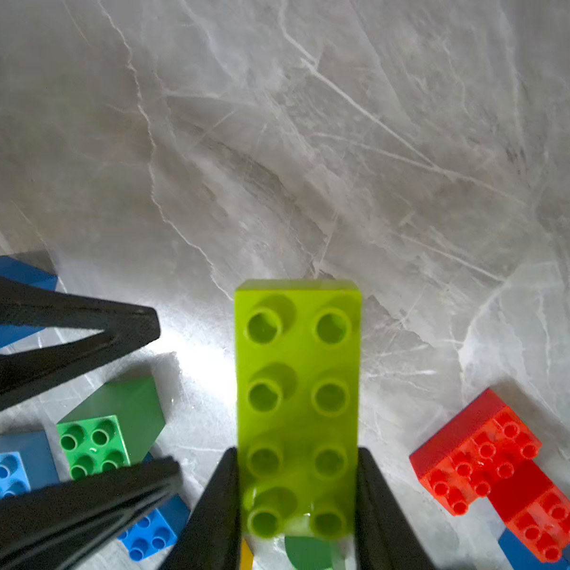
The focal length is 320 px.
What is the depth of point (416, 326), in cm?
18.5
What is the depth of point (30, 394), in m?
0.120
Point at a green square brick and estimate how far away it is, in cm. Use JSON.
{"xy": [110, 430], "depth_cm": 15.6}
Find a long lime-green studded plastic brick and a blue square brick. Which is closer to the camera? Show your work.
Long lime-green studded plastic brick: at (297, 319), depth ≈ 7.8 cm
Blue square brick: at (12, 466), depth ≈ 18.2 cm
Comparison: 7.8 < 18.2
Answer: long lime-green studded plastic brick
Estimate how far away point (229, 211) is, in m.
0.175
